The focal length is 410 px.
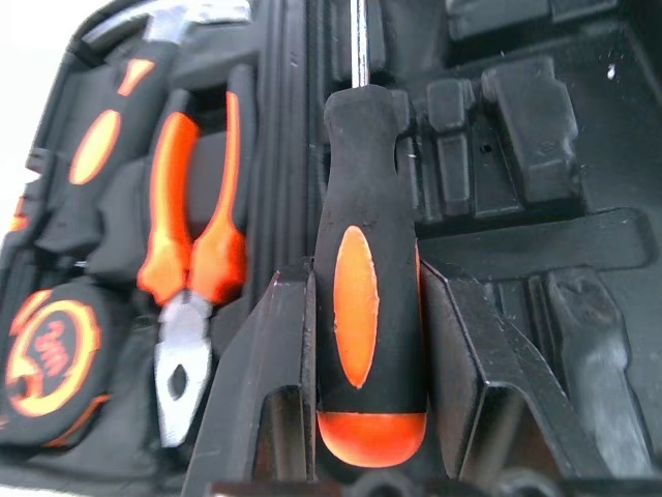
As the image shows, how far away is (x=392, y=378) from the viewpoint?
75mm

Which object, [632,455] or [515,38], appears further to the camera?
[515,38]

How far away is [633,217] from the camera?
119 millimetres

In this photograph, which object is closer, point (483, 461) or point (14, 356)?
point (483, 461)

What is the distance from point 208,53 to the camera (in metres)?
0.188

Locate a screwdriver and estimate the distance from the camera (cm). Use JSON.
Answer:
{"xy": [362, 260], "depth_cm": 8.2}

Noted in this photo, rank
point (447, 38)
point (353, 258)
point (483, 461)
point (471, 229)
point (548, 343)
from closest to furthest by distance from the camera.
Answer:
point (483, 461)
point (353, 258)
point (548, 343)
point (471, 229)
point (447, 38)

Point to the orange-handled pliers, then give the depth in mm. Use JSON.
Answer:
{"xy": [191, 250], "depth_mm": 154}

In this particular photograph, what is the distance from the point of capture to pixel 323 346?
0.079m

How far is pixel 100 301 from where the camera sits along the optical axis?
0.156 metres

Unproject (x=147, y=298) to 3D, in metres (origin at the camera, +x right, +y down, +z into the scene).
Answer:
(-0.070, 0.018, 0.157)

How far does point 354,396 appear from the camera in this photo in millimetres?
75

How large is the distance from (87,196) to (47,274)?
4.1 cm

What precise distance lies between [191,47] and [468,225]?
0.157 metres

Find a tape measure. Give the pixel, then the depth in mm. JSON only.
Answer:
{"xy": [48, 361], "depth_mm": 154}

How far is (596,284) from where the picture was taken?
0.350 ft

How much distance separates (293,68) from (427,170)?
0.069 m

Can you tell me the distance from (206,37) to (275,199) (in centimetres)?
10.8

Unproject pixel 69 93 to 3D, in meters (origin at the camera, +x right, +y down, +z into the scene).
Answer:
(-0.143, -0.086, 0.222)

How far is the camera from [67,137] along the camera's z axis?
0.682 feet
